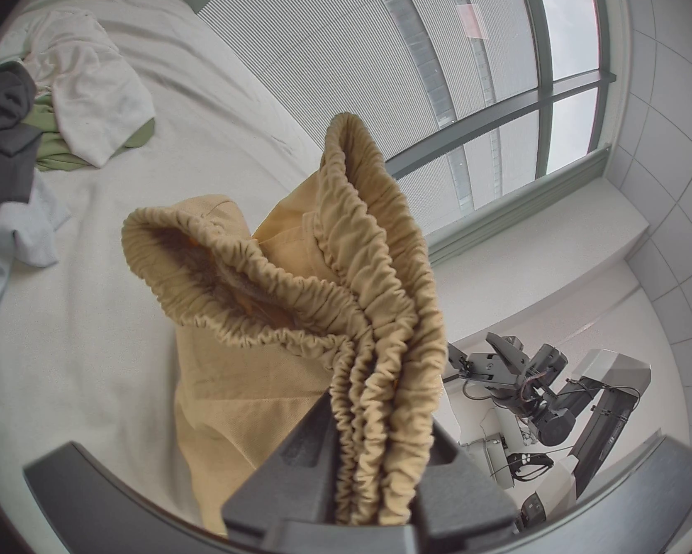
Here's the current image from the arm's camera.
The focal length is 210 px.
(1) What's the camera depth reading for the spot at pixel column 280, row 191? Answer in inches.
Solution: 17.3 inches
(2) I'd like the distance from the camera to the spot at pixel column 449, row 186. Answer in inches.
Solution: 55.6 inches
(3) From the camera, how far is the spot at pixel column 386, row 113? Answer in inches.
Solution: 41.0 inches
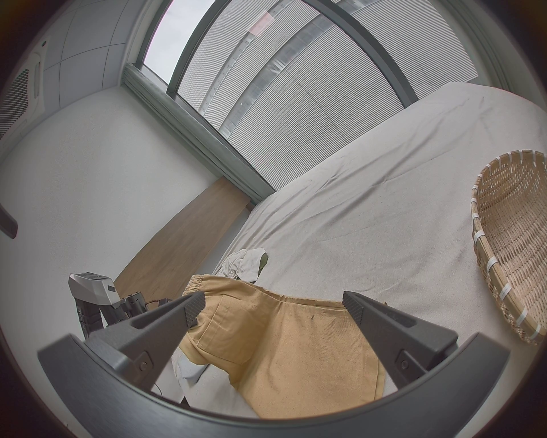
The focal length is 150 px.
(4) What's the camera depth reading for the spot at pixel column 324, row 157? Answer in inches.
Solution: 44.2 inches
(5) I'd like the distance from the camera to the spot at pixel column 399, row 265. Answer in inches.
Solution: 7.8 inches
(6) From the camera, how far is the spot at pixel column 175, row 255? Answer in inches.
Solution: 35.6 inches
